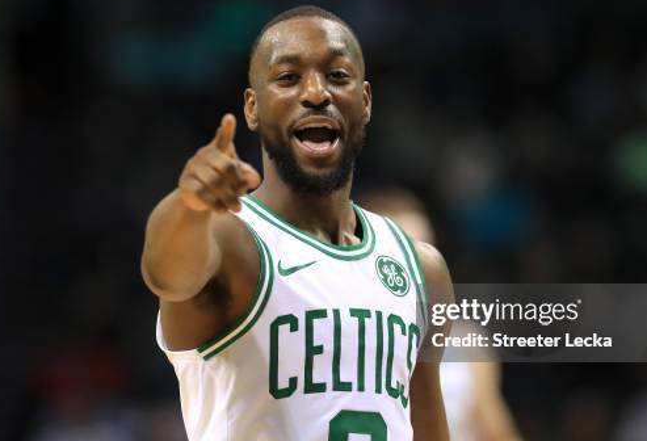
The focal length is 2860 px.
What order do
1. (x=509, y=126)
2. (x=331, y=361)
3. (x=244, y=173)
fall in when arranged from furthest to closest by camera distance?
(x=509, y=126)
(x=331, y=361)
(x=244, y=173)

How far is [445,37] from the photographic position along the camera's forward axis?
24.6m

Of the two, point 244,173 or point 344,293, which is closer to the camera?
point 244,173

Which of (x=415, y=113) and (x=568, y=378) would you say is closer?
(x=568, y=378)

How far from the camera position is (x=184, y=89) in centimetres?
2378

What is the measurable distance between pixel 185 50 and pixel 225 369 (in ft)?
53.1

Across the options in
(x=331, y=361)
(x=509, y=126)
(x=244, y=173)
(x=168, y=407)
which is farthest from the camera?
(x=509, y=126)

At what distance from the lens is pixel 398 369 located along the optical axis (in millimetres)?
8497

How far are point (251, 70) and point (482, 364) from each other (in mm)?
6034

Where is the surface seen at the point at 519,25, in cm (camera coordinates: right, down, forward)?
(168, -167, 2460)

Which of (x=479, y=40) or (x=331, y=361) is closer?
(x=331, y=361)

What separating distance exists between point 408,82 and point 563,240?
2664 millimetres

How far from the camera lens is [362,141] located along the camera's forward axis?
29.0ft

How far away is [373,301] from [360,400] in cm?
39

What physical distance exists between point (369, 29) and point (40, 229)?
12.6 feet

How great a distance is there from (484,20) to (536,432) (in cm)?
654

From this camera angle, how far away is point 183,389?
8.46 meters

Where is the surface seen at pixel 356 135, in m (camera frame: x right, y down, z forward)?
(0.10, -0.26, 8.70)

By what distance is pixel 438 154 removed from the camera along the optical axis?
902 inches

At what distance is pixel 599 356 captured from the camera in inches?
486

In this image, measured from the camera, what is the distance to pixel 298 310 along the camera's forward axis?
8.09 meters

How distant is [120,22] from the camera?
81.1 ft

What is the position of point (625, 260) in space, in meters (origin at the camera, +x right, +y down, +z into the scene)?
(2.24, 0.30, 21.23)
